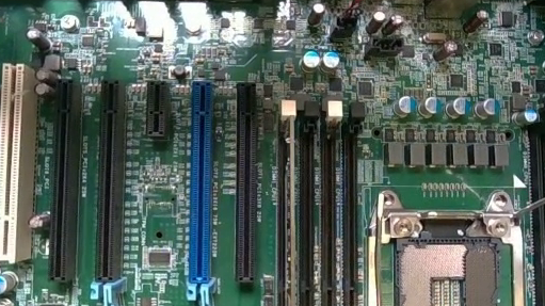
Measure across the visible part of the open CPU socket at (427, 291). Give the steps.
True size: about 7.7 cm
Endpoints: (367, 291), (524, 291)
Apparent size = 524 - 367 = 157 px
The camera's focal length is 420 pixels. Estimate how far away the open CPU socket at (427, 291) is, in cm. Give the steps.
Distance = focal length * true size / apparent size = 420 * 7.7 / 157 = 20.6 cm
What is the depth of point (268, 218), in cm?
19.8
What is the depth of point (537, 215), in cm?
20.4
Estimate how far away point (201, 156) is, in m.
0.191
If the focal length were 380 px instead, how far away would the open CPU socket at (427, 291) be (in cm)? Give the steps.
Distance = focal length * true size / apparent size = 380 * 7.7 / 157 = 18.6 cm
